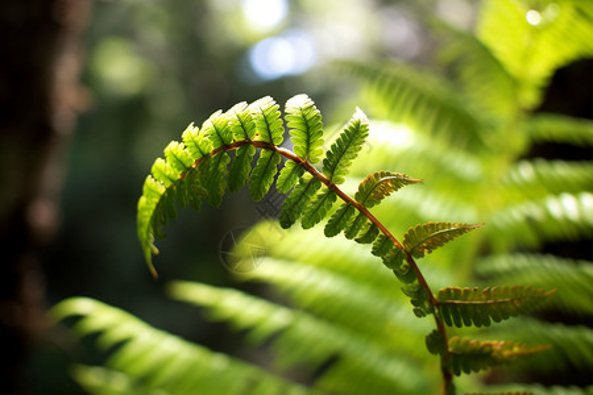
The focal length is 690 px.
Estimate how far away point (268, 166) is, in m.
0.249
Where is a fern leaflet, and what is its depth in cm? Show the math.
Pixel: (486, 304)
Edge pixels: (439, 308), (555, 290)
Size in the image = sqrt((555 - 439)^2 + (308 - 290)^2) = 117 px
Real size ≈ 4.2 cm
Depth = focal length * real size / size in the image = 690 * 4.2 / 117 = 24.8 cm
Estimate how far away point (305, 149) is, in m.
0.247
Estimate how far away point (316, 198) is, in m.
0.250
